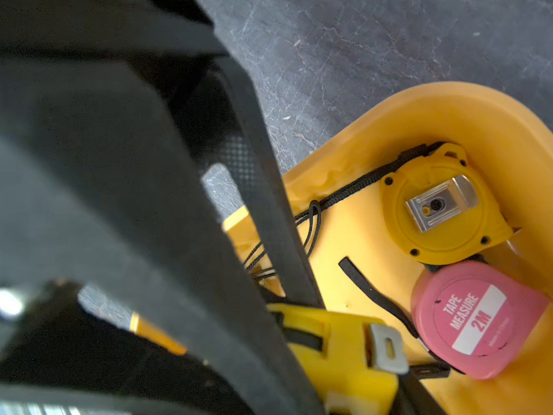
**Question:** quick q: the spot at column 486, row 105 under 7.7 cm from the cam? Yes or no?
**Answer:** No

**Question:** quick q: the spot at column 361, row 351 under 4.3 cm from the cam? Yes or no?
**Answer:** No

**Question:** quick q: the spot at column 500, row 413 under 6 cm from the cam? Yes or no?
**Answer:** No

**Question:** quick q: the spot at column 418, row 251 under 28 cm from the cam? Yes or no?
**Answer:** Yes

**Question:** quick q: the spot at column 519, row 134 under 30 cm from the cam? Yes or no?
**Answer:** Yes

